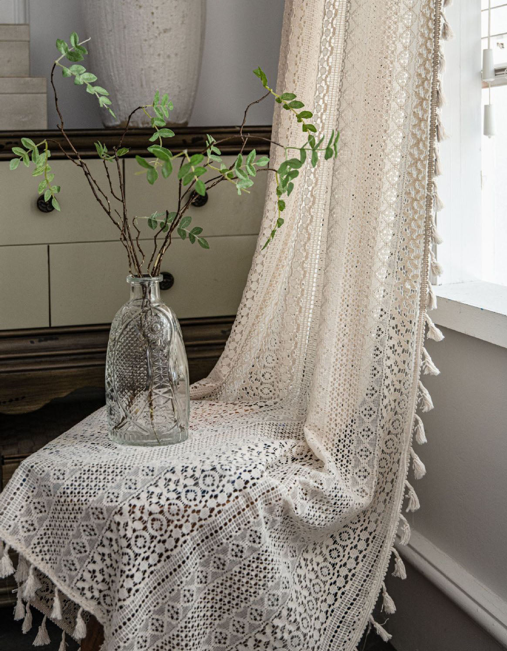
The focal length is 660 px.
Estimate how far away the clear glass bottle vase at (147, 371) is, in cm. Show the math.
Edges: (148, 276), (147, 446)
Real size ≈ 25.5 cm
Size in the image = √((148 - 147)² + (446 - 276)²) = 170 px
Depth = focal length × real size / size in the image = 660 × 25.5 / 170 = 99.0 cm
